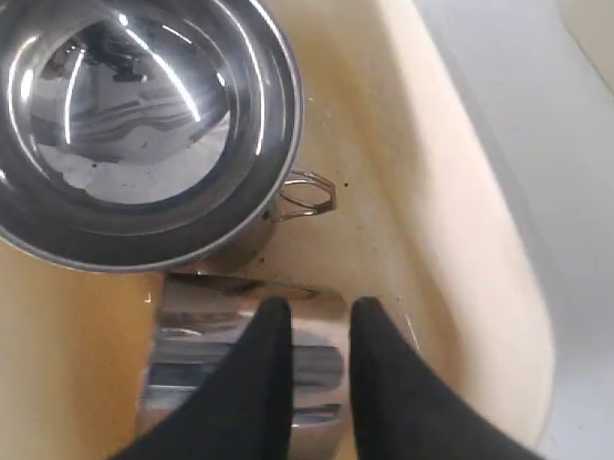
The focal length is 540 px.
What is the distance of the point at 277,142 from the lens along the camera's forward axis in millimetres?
194

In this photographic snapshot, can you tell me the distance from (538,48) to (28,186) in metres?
0.31

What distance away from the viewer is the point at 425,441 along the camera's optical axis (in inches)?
2.71

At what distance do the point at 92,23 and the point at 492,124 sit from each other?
237 mm

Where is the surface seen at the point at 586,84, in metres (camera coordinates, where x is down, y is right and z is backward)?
(-0.091, 0.174, -0.335)

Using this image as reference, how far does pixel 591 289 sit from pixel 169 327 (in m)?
0.23

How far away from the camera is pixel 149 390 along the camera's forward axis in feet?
0.70

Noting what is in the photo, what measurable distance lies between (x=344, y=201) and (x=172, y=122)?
0.14m

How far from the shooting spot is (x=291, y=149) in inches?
7.45

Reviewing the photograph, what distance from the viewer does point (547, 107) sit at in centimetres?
33.4

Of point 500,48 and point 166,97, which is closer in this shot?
point 166,97

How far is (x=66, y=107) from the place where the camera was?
20.1cm

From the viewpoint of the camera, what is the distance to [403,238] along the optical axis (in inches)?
11.84

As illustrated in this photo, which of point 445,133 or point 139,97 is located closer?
point 445,133

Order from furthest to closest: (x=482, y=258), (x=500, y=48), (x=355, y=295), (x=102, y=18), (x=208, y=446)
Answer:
(x=500, y=48) > (x=355, y=295) > (x=102, y=18) > (x=482, y=258) > (x=208, y=446)

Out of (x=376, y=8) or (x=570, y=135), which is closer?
(x=376, y=8)

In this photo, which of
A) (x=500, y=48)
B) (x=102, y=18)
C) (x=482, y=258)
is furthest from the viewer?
(x=500, y=48)

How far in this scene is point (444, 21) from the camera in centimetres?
35.8

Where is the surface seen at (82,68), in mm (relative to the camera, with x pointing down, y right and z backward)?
(-61, -84, -202)

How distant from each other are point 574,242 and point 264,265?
17.6 centimetres

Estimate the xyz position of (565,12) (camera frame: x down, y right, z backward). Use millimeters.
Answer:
(-137, 163, -335)

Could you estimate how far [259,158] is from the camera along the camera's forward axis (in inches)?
7.67

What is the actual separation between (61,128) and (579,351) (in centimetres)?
27.1
